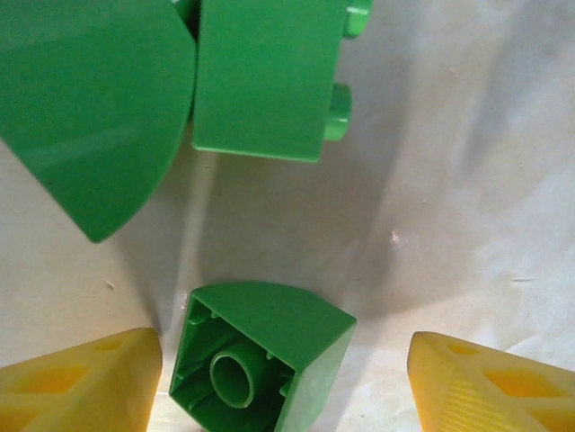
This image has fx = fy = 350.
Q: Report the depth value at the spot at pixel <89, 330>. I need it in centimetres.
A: 9.2 cm, roughly.
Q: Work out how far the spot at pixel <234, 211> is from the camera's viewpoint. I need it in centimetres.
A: Roughly 8.7 cm.
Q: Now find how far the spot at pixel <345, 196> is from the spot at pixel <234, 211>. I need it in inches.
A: ~1.1 in
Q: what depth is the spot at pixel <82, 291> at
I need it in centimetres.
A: I'd say 8.8 cm.
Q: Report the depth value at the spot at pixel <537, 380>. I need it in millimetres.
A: The camera is 68 mm from the spot at pixel <537, 380>.
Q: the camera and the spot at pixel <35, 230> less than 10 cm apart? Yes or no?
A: yes
